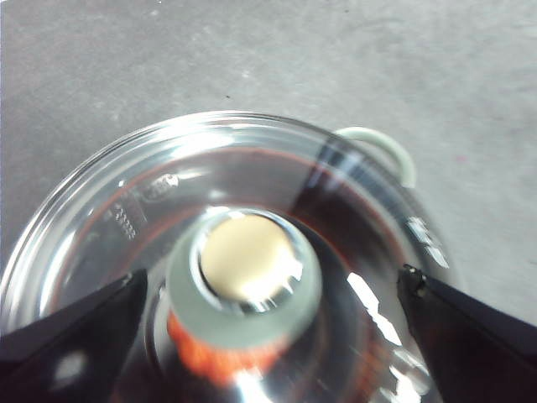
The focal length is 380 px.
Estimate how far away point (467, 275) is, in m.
0.375
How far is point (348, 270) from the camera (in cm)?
27.7
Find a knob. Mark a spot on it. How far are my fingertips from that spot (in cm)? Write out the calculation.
Where the fingertips would meet: at (274, 278), depth ~ 13.3 cm
Knob: at (247, 261), depth ~ 16.0 cm
Forward = object depth - fingertip depth = 16.0 - 13.3 = 2.7 cm
Right of the fingertips ~ -1.1 cm
Down from the fingertips ~ -0.2 cm
Total distance = sqrt(forward**2 + right**2 + down**2) = sqrt(2.7**2 + (-1.1)**2 + (-0.2)**2) = 2.9 cm
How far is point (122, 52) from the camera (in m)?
0.456
